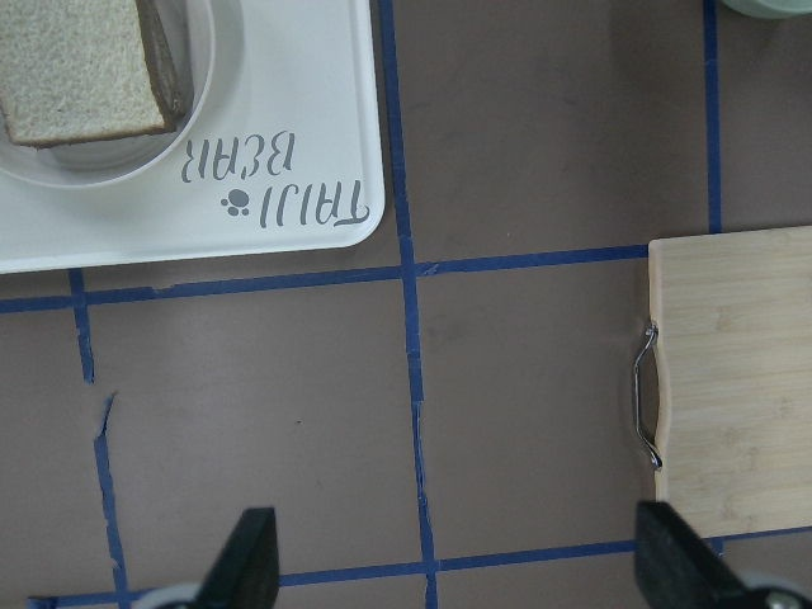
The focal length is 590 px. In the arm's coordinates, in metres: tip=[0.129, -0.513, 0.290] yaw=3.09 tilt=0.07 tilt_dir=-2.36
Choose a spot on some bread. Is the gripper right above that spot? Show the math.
Bread: pixel (89, 75)
Where the gripper would land: (408, 356)
Gap right in the picture ≈ -0.204 m
Gap up in the picture ≈ 0.198 m
Picture right, in the arm's axes = (cos(yaw), sin(yaw)) = (cos(3.09), sin(3.09)) = (-0.999, 0.052)
Picture up, in the arm's axes = (-sin(yaw), cos(yaw)) = (-0.052, -0.999)
Move = gap right × picture right + gap up × picture up = -0.204 × (-0.999, 0.052) + 0.198 × (-0.052, -0.999) = (0.193, -0.208) m
New position = tip + move = (0.129, -0.513) + (0.193, -0.208) = (0.322, -0.721) m
Distance to move = √(0.193² + (-0.208)²) = 0.284 m
Lined up (within 0.02 m)? 0.284 ≥ 0.02, so no
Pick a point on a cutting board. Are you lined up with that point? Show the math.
Cutting board: pixel (731, 294)
Where the gripper would land: (408, 356)
Gap right in the picture ≈ 0.243 m
Gap up in the picture ≈ 0.041 m
Picture right, in the arm's axes = (cos(yaw), sin(yaw)) = (cos(3.09), sin(3.09)) = (-0.999, 0.052)
Picture up, in the arm's axes = (-sin(yaw), cos(yaw)) = (-0.052, -0.999)
Move = gap right × picture right + gap up × picture up = 0.243 × (-0.999, 0.052) + 0.041 × (-0.052, -0.999) = (-0.245, -0.028) m
New position = tip + move = (0.129, -0.513) + (-0.245, -0.028) = (-0.116, -0.541) m
Distance to move = √((-0.245)² + (-0.028)²) = 0.247 m
Lined up (within 0.02 m)? 0.247 ≥ 0.02, so no
